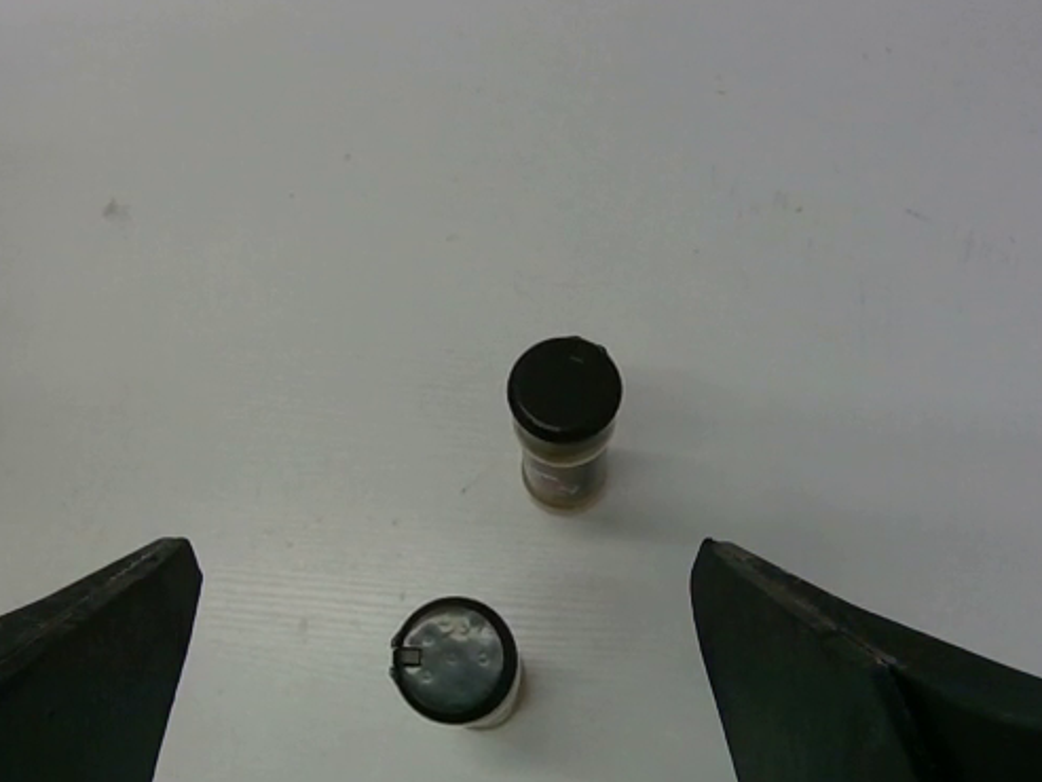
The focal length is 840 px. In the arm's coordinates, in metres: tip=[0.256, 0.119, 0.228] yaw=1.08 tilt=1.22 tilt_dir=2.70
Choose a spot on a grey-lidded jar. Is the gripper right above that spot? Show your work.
Grey-lidded jar: at (459, 662)
Spot straight below the gripper: (499, 645)
Gap right in the image ≈ -0.012 m
Gap up in the image ≈ -0.004 m
Image right, in the arm's axes = (cos(yaw), sin(yaw)) = (cos(1.08), sin(1.08)) = (0.471, 0.882)
Image up, in the arm's axes = (-sin(yaw), cos(yaw)) = (-0.882, 0.471)
Move = gap right * image right + gap up * image up = -0.012 * (0.471, 0.882) + (-0.004) * (-0.882, 0.471) = (-0.002, -0.012) m
Goal = tip + move = (0.256, 0.119) + (-0.002, -0.012) = (0.254, 0.107) m
Length of the move = sqrt((-0.002)^2 + (-0.012)^2) = 0.012 m
Lined up (within 0.02 m)? 0.012 < 0.02, so yes
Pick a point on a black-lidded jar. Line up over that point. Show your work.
Black-lidded jar: at (565, 419)
Spot straight below the gripper: (499, 645)
Gap right in the image ≈ 0.025 m
Gap up in the image ≈ 0.077 m
Image right, in the arm's axes = (cos(yaw), sin(yaw)) = (cos(1.08), sin(1.08)) = (0.471, 0.882)
Image up, in the arm's axes = (-sin(yaw), cos(yaw)) = (-0.882, 0.471)
Move = gap right * image right + gap up * image up = 0.025 * (0.471, 0.882) + 0.077 * (-0.882, 0.471) = (-0.056, 0.058) m
Goal = tip + move = (0.256, 0.119) + (-0.056, 0.058) = (0.200, 0.177) m
Length of the move = sqrt((-0.056)^2 + 0.058^2) = 0.081 m
Lined up to begin with (within 0.02 m)? 0.081 >= 0.02, so no
